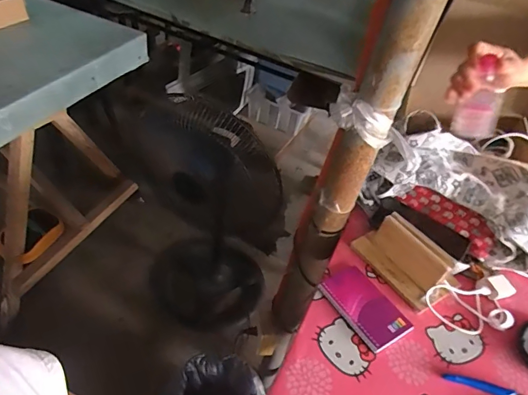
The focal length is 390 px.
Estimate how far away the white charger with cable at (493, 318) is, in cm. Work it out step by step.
Opposite edges: (424, 300), (516, 291)
Real size ~ 14.6 cm
Apparent size = sqrt((516 - 424)**2 + (300 - 291)**2) = 92 px
Depth = focal length * real size / apparent size = 390 * 14.6 / 92 = 61.9 cm
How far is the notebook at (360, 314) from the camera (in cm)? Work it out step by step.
Opposite edges: (329, 271), (396, 341)
Real size ~ 15.3 cm
Apparent size = sqrt((396 - 329)**2 + (341 - 271)**2) = 97 px
Depth = focal length * real size / apparent size = 390 * 15.3 / 97 = 61.5 cm
